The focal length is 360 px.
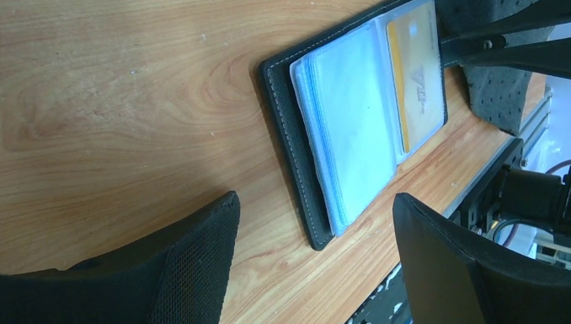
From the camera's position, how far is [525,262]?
0.076 m

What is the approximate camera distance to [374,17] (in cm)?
19.1

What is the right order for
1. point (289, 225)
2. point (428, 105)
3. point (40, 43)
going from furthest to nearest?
1. point (428, 105)
2. point (289, 225)
3. point (40, 43)

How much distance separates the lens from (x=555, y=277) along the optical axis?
0.061 m

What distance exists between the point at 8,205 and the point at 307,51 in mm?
118

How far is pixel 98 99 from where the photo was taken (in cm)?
11.4

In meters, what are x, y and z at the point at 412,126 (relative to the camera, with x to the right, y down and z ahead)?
(0.084, -0.024, 0.233)

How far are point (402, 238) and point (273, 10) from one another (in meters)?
0.105

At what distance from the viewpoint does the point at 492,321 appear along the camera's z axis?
64 mm

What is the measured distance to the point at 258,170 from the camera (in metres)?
0.162

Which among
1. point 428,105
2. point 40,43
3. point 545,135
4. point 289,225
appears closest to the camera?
point 40,43

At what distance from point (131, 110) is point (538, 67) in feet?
0.663

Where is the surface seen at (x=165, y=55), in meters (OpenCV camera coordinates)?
(-0.040, -0.036, 0.125)

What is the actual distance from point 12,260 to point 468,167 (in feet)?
1.176

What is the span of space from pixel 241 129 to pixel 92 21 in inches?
2.51

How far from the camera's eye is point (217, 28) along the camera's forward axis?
5.36 inches

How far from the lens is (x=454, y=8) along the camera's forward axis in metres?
0.236

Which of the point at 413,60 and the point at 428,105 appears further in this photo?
the point at 428,105

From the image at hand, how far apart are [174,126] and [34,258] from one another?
2.21 inches

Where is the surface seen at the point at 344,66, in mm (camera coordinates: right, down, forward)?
(29, -47, 175)

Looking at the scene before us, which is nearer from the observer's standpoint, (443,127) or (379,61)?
(379,61)

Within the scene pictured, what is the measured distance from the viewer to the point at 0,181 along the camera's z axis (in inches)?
3.99

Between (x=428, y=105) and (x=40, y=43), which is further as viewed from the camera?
(x=428, y=105)
